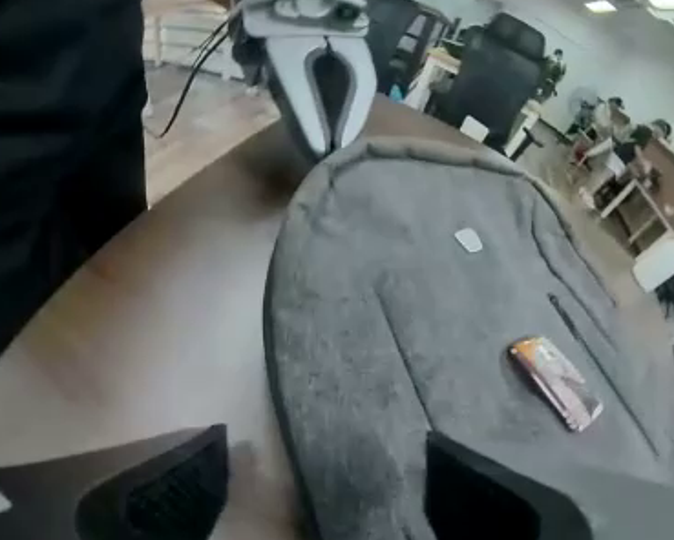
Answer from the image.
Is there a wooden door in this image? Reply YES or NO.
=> NO
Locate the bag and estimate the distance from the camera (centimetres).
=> (x=442, y=298), 18 cm
